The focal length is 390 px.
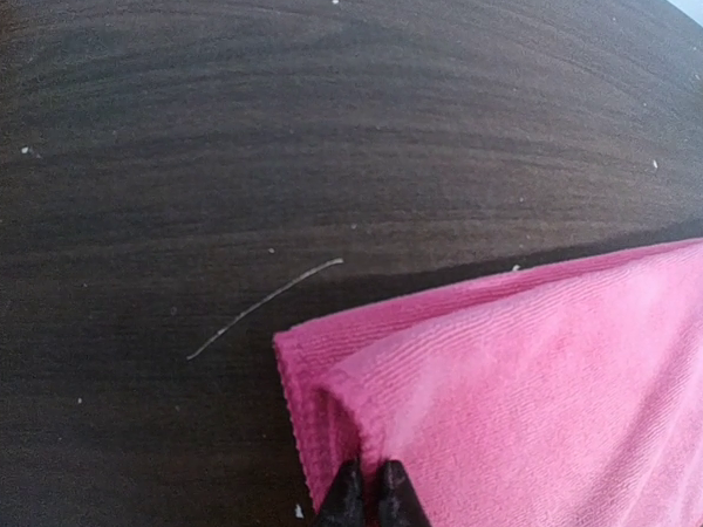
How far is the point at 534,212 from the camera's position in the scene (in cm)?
14.5

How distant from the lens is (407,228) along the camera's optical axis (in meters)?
0.129

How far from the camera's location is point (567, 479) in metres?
0.114

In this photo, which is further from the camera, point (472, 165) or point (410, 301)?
point (472, 165)

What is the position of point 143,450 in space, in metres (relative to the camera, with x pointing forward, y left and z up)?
(0.092, 0.059, -0.052)

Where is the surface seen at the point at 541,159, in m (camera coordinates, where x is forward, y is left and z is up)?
(0.155, -0.083, 0.046)

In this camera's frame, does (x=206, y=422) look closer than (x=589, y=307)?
Yes

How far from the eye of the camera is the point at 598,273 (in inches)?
5.39

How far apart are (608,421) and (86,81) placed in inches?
9.66

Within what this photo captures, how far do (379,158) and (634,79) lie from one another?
0.222m

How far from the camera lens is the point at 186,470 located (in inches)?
3.69

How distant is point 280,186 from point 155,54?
8.0 centimetres

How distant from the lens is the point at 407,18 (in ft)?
0.532

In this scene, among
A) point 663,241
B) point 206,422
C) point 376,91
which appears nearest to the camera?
point 206,422

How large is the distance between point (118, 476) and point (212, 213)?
84mm

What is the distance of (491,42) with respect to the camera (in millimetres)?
172

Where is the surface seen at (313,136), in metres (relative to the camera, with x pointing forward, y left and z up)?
(0.132, 0.013, 0.044)

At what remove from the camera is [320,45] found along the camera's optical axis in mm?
145

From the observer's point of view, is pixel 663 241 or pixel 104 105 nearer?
pixel 104 105

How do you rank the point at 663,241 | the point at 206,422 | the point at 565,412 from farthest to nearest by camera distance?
the point at 663,241 → the point at 565,412 → the point at 206,422

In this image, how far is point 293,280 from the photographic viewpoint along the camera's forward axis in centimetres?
11.6

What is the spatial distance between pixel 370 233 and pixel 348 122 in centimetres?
4.3

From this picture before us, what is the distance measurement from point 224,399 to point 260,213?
2.23 inches
